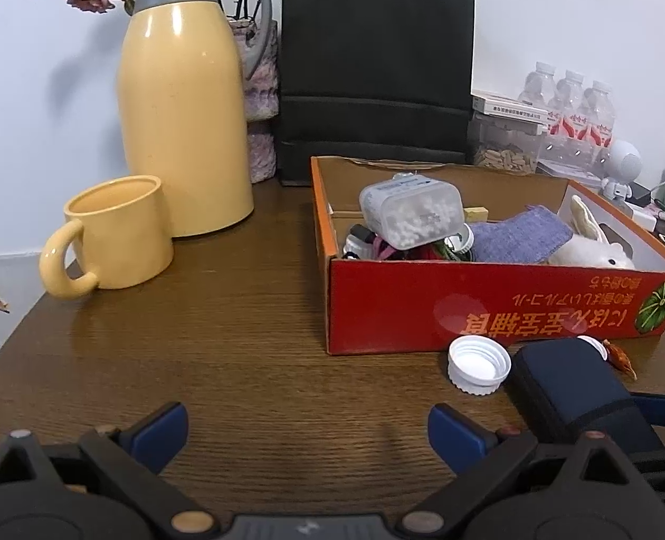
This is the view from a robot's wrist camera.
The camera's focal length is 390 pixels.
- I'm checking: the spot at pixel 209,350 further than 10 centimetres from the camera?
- Yes.
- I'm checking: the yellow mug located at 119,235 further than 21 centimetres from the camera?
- Yes.
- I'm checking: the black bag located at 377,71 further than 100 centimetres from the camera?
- No.
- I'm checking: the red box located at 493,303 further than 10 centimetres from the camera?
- Yes.
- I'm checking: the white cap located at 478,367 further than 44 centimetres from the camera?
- No.
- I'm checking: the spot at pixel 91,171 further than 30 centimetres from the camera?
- Yes.
